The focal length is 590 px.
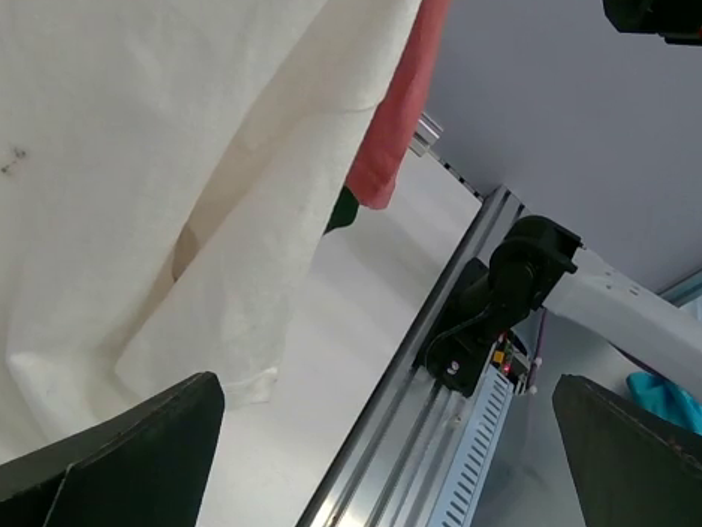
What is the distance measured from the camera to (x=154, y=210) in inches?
9.92

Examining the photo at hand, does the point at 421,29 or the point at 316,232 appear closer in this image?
the point at 316,232

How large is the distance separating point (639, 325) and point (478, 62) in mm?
437

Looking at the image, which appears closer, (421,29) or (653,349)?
(421,29)

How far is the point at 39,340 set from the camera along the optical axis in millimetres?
278

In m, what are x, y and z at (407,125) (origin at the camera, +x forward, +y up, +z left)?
(0.355, 0.083, -0.034)

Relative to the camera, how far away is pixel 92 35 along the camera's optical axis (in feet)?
0.75

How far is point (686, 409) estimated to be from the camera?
69.2 centimetres

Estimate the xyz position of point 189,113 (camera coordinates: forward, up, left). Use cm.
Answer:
(23.3, 5.7, 6.2)

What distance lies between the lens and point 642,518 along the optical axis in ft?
0.30

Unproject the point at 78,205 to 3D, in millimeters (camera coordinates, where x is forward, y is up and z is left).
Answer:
(256, 24, 114)

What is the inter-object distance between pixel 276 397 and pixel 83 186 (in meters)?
0.26

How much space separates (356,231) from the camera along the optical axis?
63.5 cm

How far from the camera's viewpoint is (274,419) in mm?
452

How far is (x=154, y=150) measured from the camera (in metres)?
0.24

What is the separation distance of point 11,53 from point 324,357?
33.8 cm

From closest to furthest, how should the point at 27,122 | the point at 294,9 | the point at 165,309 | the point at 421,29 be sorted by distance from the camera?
the point at 294,9
the point at 27,122
the point at 165,309
the point at 421,29

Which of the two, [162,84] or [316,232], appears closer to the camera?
[162,84]

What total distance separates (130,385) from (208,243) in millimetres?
92

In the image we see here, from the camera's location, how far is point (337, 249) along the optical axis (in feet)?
1.97

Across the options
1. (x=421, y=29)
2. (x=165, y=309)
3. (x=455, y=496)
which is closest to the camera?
(x=165, y=309)

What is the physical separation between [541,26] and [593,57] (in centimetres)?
7.7

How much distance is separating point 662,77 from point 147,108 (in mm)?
681
